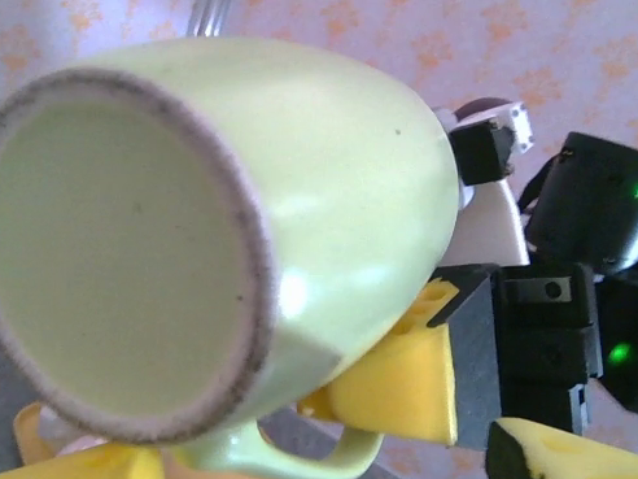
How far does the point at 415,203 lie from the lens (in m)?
0.109

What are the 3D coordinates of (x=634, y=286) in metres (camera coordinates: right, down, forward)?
(0.158, 0.023, 0.253)

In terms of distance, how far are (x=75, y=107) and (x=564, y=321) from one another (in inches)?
6.82

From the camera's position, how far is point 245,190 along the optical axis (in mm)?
66

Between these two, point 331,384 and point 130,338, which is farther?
point 331,384

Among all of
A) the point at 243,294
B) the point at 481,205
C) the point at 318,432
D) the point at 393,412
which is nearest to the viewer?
the point at 243,294

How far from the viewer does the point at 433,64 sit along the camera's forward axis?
687 millimetres

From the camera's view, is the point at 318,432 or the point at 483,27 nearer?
the point at 483,27

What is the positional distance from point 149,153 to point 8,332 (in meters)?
0.041

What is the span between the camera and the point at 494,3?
25.50 inches

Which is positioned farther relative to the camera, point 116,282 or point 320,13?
point 320,13

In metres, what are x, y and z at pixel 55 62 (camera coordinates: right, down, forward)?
(-0.320, -0.214, 0.620)

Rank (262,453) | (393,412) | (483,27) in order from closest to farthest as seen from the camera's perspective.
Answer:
1. (262,453)
2. (393,412)
3. (483,27)

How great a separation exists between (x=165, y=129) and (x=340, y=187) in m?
0.030

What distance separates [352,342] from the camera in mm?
91

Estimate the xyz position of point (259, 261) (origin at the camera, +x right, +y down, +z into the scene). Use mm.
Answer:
(-8, 3, 67)

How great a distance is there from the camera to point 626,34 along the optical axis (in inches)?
23.49

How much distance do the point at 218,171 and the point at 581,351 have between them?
15.6 centimetres

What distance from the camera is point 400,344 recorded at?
14.5 centimetres

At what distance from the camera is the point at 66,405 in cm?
7.9

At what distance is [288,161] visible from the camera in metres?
0.075

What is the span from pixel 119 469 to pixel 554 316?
0.525 ft

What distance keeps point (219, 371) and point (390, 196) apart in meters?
0.047
